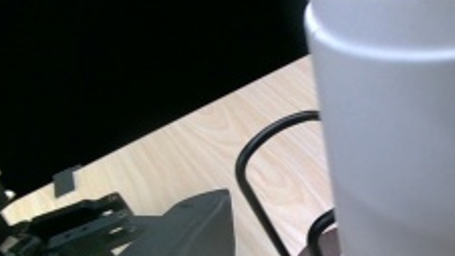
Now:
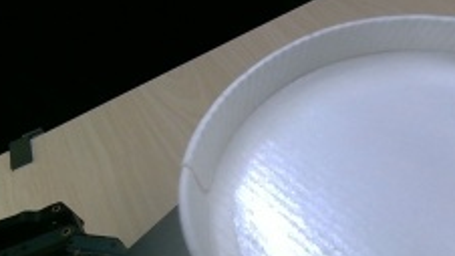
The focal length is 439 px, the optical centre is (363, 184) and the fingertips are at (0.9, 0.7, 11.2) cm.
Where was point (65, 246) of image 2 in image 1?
[122, 224]
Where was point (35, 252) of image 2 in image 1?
[94, 232]
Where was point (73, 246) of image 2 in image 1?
[129, 223]
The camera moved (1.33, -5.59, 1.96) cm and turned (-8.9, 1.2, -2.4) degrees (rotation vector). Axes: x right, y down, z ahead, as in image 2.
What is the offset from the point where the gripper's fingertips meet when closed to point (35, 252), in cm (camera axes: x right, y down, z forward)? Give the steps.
In image 1: (94, 232)
Lens distortion: small
Without the rotation = (94, 232) rotated by (8.9, -1.2, 2.4) degrees = (82, 152)
Shift in y = 152 − 252 = -100 px
Pixels from centre = 152 − 184 = -32 px
Depth = (focal length × move down − pixels from centre × move ahead) / shift = (439 × (-5.59) − (-32) × 1.96) / (-100) = (-2454.01 − (-62.72)) / (-100) = -2391.29 / (-100) = 23.9 cm
Right of the camera ≈ -18.1 cm
Down from the camera ≈ 3.7 cm
From the fingertips = (right, down, depth) − fingertips = (-18.1, 3.7, 23.9) − (0.9, 0.7, 11.2) = (-19.0, 3.0, 12.7) cm
If I closed now, would that point be between the fingertips? no
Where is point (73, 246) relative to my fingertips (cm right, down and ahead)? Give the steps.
In image 1: (129, 223)
Lens distortion: small
Without the rotation = (129, 223) rotated by (8.9, -1.2, 2.4) degrees = (117, 145)
Shift in y = 145 − 246 = -101 px
Pixels from centre = 145 − 184 = -39 px
Depth = (focal length × move down − pixels from centre × move ahead) / shift = (439 × (-5.59) − (-39) × 1.96) / (-101) = (-2454.01 − (-76.44)) / (-101) = -2377.57 / (-101) = 23.5 cm
Right of the camera ≈ -15.7 cm
Down from the camera ≈ 3.4 cm
From the fingertips = (right, down, depth) − fingertips = (-15.7, 3.4, 23.5) − (0.9, 0.7, 11.2) = (-16.6, 2.7, 12.3) cm
If I closed now, would that point be between the fingertips? no
